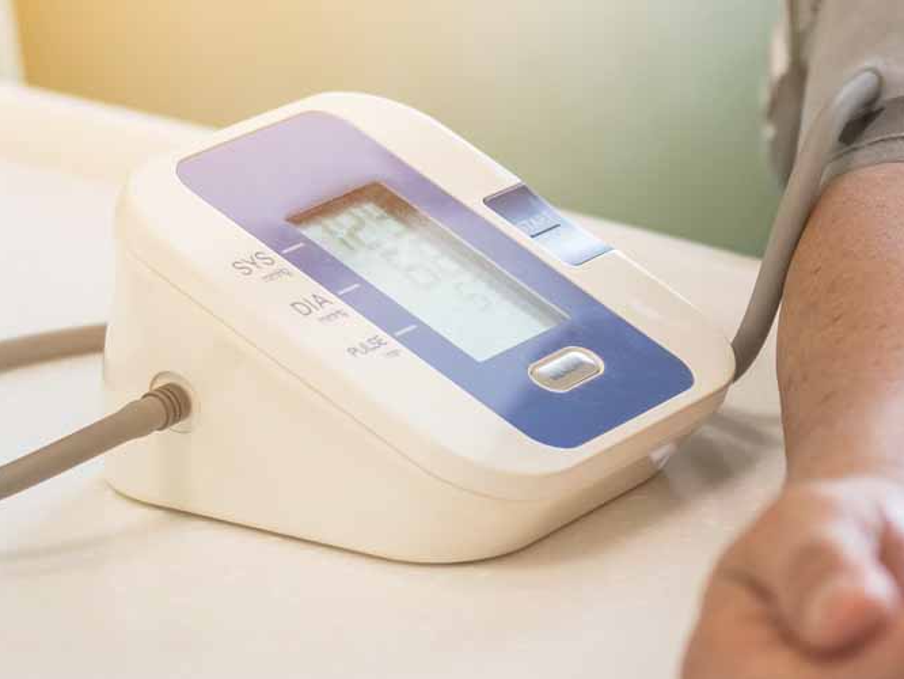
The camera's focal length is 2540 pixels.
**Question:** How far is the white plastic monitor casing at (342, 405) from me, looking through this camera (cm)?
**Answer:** about 56.0 cm

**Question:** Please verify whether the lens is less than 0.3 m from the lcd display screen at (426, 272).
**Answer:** no

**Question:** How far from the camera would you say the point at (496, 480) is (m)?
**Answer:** about 0.556 m

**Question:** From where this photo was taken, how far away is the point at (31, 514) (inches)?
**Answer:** about 23.6 in

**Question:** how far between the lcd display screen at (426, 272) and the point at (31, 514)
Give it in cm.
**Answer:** about 11.0 cm

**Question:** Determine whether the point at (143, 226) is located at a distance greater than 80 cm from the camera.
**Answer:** no

